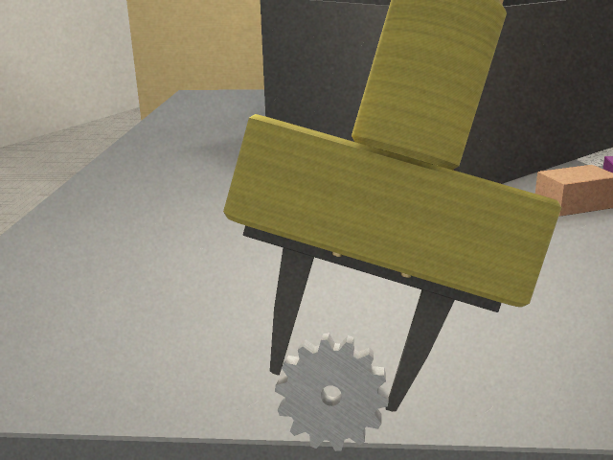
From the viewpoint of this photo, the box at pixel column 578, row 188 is 75.1 centimetres away.
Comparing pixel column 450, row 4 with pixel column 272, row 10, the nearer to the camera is pixel column 450, row 4.
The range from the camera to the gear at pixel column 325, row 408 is 33.3 centimetres.
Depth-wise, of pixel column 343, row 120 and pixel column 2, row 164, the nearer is pixel column 343, row 120.
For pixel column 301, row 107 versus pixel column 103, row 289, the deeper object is pixel column 301, row 107.
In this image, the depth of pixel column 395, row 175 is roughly 30.8 centimetres.
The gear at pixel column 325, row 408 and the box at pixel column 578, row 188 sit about 53.1 centimetres from each other.
